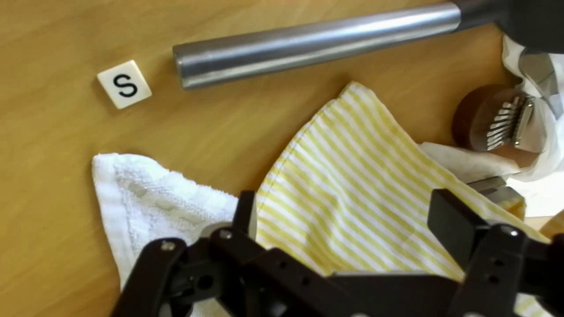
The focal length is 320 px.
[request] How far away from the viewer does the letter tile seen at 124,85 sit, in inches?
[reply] approx. 6.2 in
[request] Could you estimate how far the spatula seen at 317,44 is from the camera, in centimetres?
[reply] approx. 16.2 cm
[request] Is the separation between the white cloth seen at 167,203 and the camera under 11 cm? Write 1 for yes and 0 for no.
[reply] 0
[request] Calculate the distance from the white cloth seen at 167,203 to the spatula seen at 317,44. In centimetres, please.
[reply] approx. 11.8 cm
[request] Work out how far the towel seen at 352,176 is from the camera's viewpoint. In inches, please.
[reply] approx. 8.7 in
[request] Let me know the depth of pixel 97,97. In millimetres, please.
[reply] approx. 159 mm
